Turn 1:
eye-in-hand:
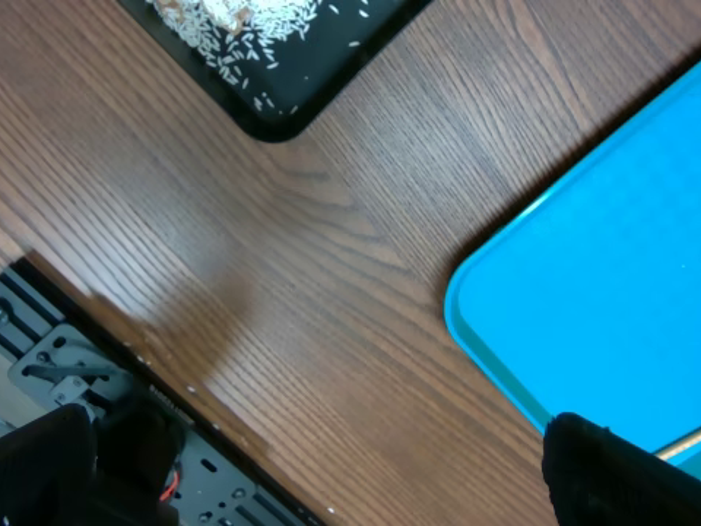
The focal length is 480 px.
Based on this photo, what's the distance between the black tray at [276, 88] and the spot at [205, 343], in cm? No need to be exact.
20
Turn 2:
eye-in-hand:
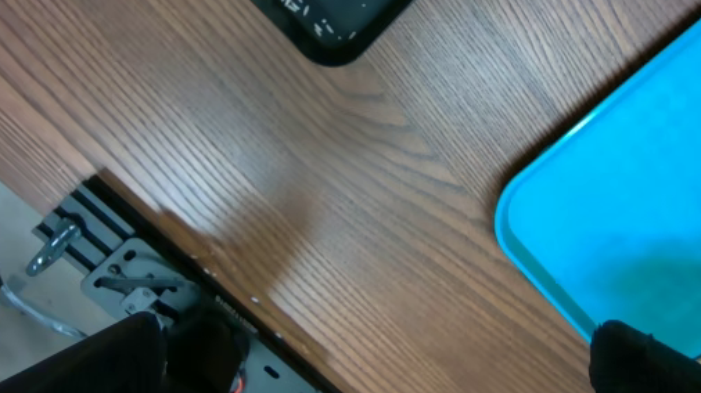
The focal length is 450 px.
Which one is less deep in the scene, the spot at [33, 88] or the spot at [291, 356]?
spot at [33, 88]
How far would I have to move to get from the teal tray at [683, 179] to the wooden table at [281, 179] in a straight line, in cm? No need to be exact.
32
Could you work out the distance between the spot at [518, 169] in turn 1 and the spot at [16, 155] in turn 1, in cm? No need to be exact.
34
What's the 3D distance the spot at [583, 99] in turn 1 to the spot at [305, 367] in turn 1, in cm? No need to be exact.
27
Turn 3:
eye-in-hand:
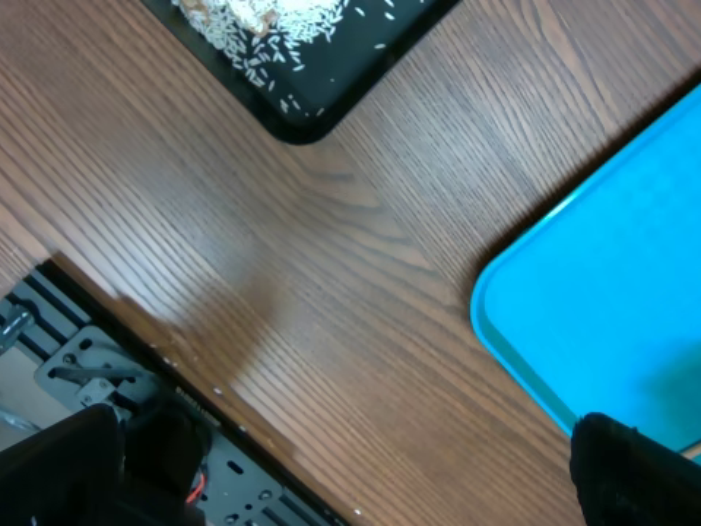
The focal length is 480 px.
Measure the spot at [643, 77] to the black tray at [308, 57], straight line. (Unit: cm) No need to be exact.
22
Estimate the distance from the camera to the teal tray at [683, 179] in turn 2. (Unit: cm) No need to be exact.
34
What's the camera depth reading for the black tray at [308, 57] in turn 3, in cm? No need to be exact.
30
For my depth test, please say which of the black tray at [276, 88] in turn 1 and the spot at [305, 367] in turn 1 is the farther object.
spot at [305, 367] in turn 1
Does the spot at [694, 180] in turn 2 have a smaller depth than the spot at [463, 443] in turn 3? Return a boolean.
True
